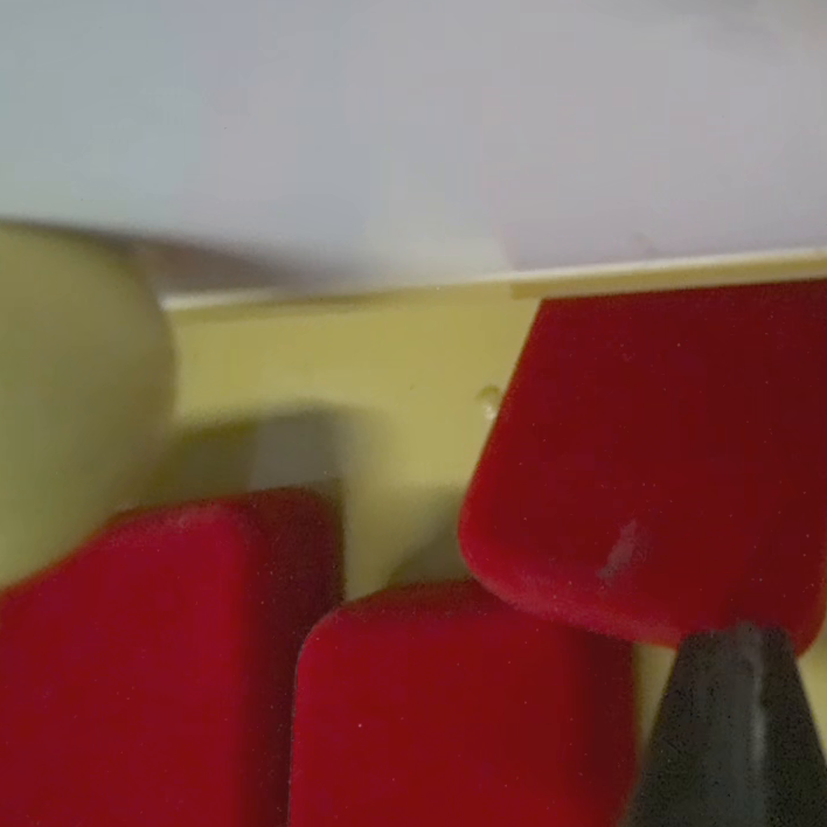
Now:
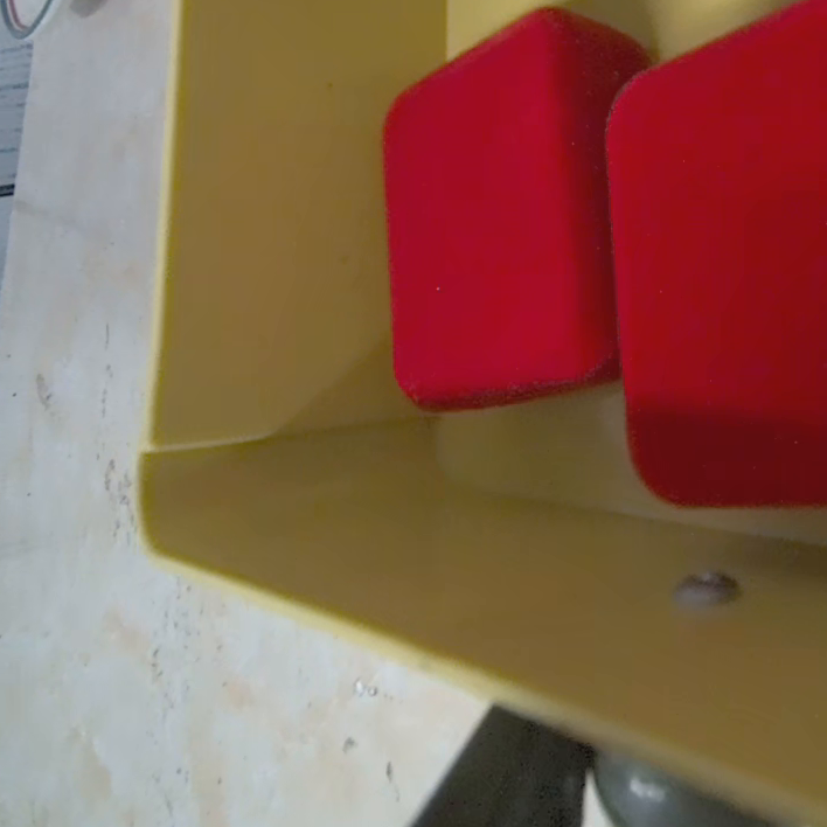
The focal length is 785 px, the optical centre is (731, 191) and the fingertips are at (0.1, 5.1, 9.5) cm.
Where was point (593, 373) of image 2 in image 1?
out of view
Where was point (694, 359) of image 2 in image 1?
out of view
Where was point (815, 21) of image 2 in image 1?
[482, 637]
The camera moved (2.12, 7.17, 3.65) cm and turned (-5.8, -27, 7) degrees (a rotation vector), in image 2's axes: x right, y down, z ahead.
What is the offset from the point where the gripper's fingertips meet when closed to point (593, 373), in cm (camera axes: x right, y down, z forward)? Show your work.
Same point in image 1: out of view, so can't triangulate
Depth by eye ≈ 11.6 cm
Right of the camera ≈ -2.0 cm
Down from the camera ≈ 2.5 cm
From the fingertips = (right, down, depth) − fingertips = (-2.0, 2.5, 11.6) − (0.1, 5.1, 9.5) = (-2.1, -2.6, 2.1) cm
Between the fingers? no
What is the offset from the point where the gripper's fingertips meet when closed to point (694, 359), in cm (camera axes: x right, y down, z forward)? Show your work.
Same point in image 1: out of view, so can't triangulate
Depth by eye ≈ 10.0 cm
Right of the camera = (x − centre x) × depth / focal length = (694 − 731) × 10.0 / 785 = -0.5 cm
Down from the camera = (y − centre y) × depth / focal length = (359 − 191) × 10.0 / 785 = 2.1 cm
From the fingertips = (right, down, depth) − fingertips = (-0.5, 2.1, 10.0) − (0.1, 5.1, 9.5) = (-0.6, -3.0, 0.5) cm
Between the fingers? no
